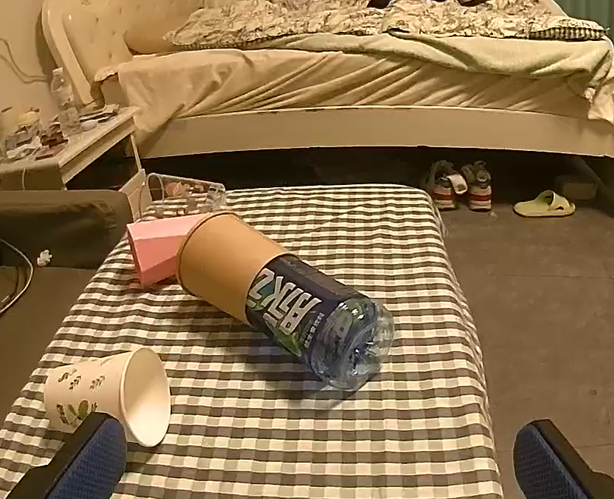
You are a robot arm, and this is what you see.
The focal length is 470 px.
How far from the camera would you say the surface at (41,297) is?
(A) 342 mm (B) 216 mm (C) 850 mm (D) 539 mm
C
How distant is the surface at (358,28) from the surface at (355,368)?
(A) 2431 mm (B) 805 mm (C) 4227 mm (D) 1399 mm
D
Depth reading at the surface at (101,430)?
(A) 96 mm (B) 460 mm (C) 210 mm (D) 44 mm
A
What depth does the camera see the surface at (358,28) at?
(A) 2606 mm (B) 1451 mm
B
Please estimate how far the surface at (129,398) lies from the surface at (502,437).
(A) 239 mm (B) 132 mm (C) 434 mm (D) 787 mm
D
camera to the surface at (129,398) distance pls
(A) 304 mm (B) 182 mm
A
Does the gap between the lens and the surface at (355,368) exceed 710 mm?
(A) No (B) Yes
A
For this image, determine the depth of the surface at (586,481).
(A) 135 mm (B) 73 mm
B
